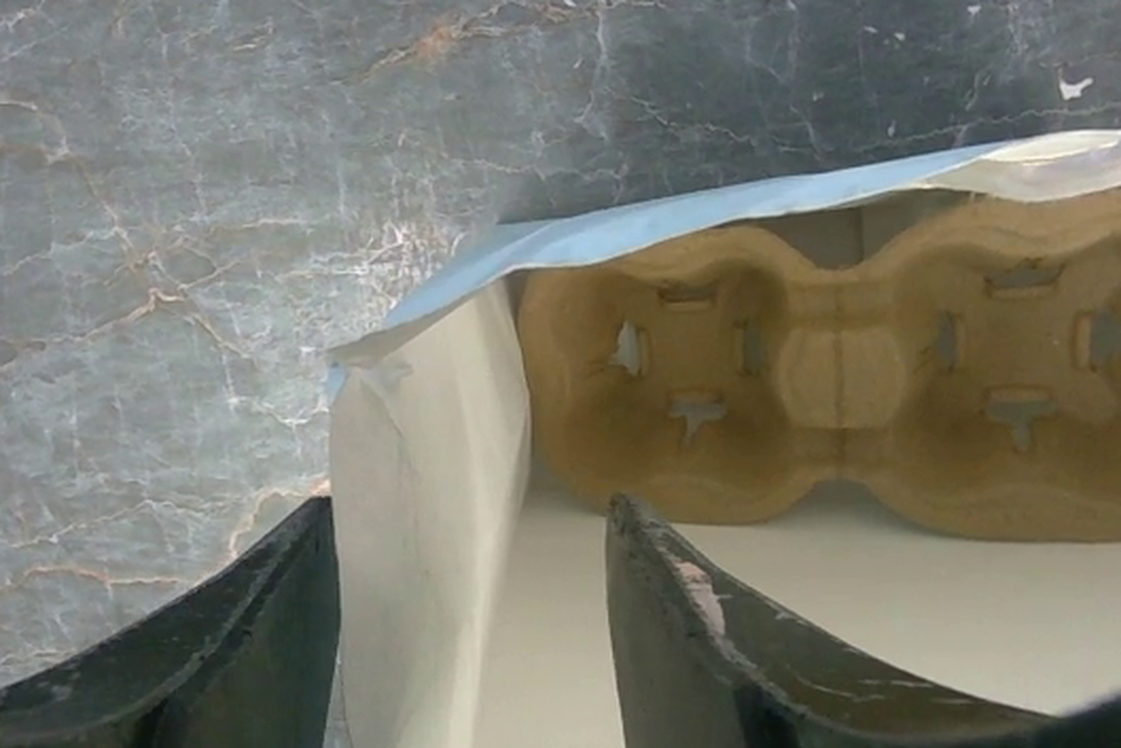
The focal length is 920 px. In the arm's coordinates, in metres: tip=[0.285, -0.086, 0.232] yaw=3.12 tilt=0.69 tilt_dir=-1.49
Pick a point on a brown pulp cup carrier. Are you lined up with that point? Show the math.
Brown pulp cup carrier: at (1007, 371)
Where the gripper would land, going straight down: (518, 355)
Offset right in the image ≈ 0.165 m
Offset up in the image ≈ -0.002 m
Image right, in the arm's axes = (cos(yaw), sin(yaw)) = (cos(3.12), sin(3.12)) = (-1.000, 0.022)
Image up, in the arm's axes = (-sin(yaw), cos(yaw)) = (-0.022, -1.000)
Move = offset right × image right + offset up × image up = 0.165 × (-1.000, 0.022) + (-0.002) × (-0.022, -1.000) = (-0.165, 0.006) m
New position = tip + move = (0.285, -0.086) + (-0.165, 0.006) = (0.120, -0.080) m
Distance to move = √((-0.165)² + 0.006²) = 0.165 m
Lined up (within 0.02 m)? 0.165 ≥ 0.02, so no
